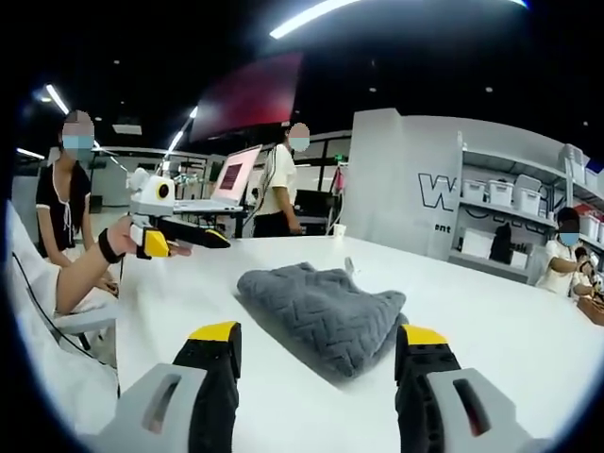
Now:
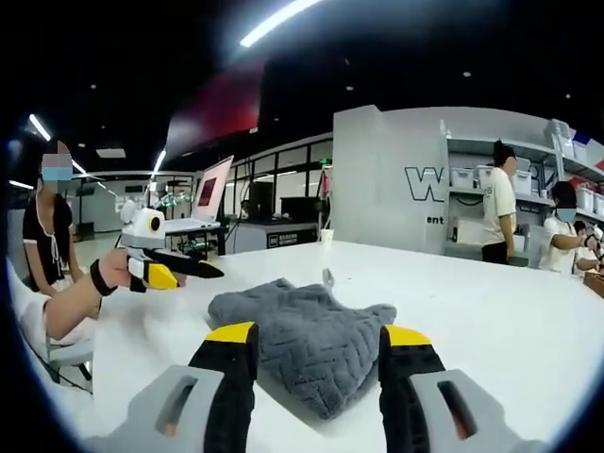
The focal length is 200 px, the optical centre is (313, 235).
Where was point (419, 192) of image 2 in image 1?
[430, 198]
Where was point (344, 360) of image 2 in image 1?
[367, 327]
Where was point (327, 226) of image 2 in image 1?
[337, 222]
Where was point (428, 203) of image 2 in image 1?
[438, 211]
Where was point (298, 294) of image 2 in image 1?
[324, 276]
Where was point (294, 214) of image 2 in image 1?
[306, 207]
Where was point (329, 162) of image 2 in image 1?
[345, 160]
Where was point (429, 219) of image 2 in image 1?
[437, 226]
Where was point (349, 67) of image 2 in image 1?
[375, 69]
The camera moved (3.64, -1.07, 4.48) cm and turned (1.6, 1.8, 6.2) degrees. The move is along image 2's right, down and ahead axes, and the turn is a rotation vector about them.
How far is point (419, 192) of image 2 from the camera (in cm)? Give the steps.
In image 1: (430, 198)
Lens distortion: too large to triangulate
Depth ≈ 234.9 cm
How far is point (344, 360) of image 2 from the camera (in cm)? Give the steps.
In image 1: (367, 327)
Lens distortion: too large to triangulate
Depth ≈ 15.2 cm
